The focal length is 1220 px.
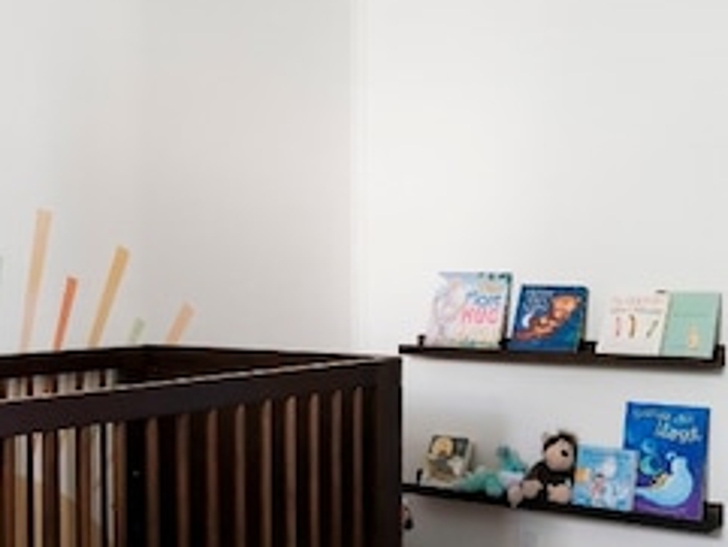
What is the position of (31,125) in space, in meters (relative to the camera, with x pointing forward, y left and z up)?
(2.68, 0.73, 0.33)

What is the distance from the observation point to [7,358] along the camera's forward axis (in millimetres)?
2582

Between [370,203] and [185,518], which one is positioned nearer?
[185,518]

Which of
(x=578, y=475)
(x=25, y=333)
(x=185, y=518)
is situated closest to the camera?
(x=185, y=518)

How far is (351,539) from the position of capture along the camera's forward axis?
2.42m

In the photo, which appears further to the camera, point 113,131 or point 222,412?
point 113,131

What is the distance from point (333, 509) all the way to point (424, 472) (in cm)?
113

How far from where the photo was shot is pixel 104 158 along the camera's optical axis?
9.42ft

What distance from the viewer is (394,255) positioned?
12.1ft

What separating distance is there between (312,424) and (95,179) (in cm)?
90

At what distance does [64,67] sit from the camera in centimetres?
277

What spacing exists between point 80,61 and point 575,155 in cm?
134

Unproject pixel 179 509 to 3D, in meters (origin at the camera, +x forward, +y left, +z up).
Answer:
(1.97, 0.30, -0.38)

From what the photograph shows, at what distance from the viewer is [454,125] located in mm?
3551

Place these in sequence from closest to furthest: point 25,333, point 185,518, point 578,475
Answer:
point 185,518 → point 25,333 → point 578,475

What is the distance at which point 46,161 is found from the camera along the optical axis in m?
2.72

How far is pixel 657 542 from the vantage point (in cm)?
315

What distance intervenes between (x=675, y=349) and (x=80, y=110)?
157 centimetres

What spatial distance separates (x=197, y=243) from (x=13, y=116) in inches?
26.2

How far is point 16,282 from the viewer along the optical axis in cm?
264

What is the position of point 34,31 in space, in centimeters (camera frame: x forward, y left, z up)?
(269, 73, 53)

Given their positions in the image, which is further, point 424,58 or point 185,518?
point 424,58

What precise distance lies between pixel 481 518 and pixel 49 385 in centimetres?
134
